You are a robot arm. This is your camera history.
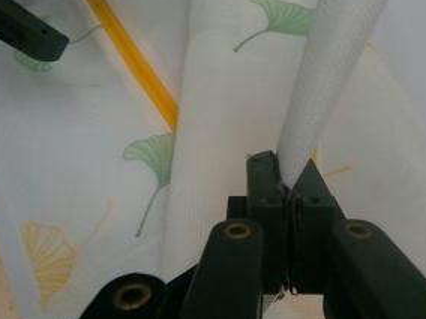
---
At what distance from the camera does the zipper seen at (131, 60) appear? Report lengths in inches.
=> 8.7 inches
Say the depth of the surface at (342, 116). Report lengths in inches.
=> 7.3 inches
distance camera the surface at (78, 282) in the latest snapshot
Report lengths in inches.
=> 6.0 inches
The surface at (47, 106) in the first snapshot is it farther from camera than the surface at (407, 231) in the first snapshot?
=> yes
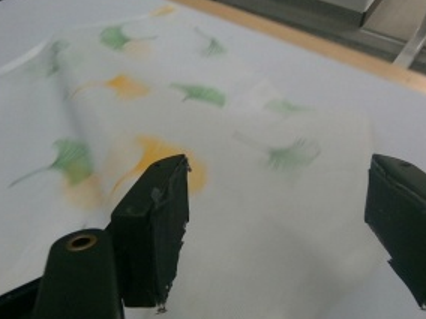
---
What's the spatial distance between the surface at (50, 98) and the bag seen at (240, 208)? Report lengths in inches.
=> 8.4 inches
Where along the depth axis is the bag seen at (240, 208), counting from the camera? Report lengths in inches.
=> 9.4 inches
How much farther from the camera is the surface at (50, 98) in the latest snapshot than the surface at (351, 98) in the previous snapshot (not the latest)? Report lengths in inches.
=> 5.2 inches
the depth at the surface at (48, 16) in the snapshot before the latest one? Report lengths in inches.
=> 9.8 inches
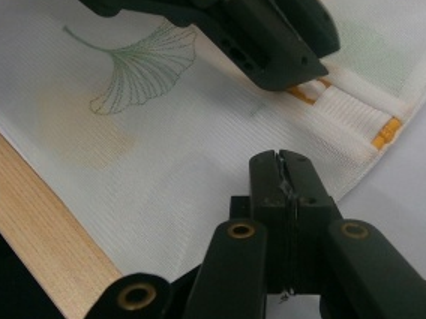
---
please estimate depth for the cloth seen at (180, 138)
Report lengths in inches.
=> 4.9 inches
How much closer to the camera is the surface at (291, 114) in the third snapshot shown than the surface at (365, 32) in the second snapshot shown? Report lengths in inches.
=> 71.6 inches
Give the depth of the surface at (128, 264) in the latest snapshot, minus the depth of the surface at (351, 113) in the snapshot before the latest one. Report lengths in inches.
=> -7.0 inches
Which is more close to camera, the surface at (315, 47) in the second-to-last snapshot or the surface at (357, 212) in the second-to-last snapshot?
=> the surface at (357, 212) in the second-to-last snapshot
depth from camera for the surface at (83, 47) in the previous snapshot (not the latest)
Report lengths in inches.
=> 14.5 inches
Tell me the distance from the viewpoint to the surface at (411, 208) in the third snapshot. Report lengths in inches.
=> 3.8 inches
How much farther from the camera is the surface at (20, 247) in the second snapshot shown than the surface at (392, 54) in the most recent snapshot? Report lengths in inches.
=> 4.6 inches
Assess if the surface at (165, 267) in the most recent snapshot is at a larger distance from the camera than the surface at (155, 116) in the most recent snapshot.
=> no
